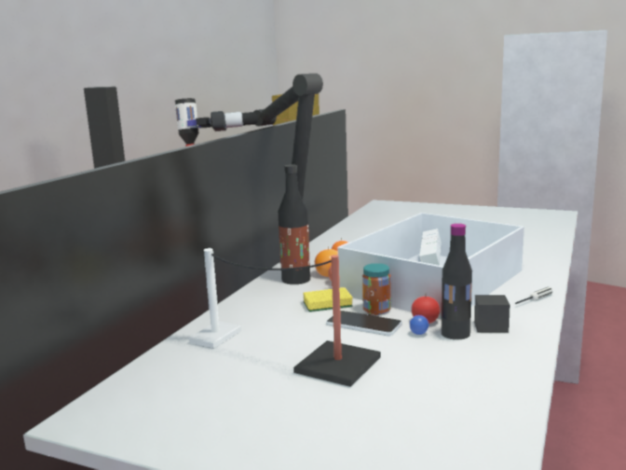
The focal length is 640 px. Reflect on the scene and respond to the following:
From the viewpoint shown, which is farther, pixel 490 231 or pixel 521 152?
pixel 521 152

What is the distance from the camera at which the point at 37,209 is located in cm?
114.4

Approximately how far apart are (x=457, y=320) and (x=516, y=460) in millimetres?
399

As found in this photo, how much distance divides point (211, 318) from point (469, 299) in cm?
52.4

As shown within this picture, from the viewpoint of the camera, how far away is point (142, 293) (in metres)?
1.431

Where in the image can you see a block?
(492,313)

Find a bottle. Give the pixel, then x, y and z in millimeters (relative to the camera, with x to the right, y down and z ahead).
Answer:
(293, 231), at (-48, -8, 1589)

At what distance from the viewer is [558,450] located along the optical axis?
2.318 meters

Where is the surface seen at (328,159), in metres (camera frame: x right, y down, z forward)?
(0.057, -0.280, 2.376)

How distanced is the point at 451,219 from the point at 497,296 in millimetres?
455

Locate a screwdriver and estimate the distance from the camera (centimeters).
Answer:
(537, 295), 145.5 centimeters

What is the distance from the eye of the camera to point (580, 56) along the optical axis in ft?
7.969

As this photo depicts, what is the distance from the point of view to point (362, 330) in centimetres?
133.2

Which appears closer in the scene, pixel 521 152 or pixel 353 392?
pixel 353 392

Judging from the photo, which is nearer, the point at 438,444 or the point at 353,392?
the point at 438,444

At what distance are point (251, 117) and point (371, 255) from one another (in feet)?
2.485

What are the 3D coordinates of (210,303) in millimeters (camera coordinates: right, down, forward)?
(-209, 141, 1307)

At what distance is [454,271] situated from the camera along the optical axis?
1244 mm

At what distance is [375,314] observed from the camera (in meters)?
1.416

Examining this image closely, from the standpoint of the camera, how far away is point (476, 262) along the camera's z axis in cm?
142.7
